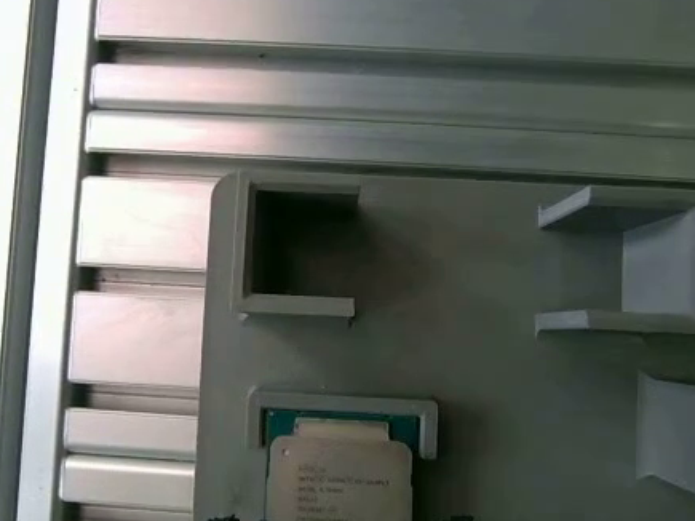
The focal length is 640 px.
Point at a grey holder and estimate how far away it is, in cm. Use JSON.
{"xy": [643, 250], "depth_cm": 19.2}
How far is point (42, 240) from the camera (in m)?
0.219
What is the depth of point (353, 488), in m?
0.188
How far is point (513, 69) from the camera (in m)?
0.217
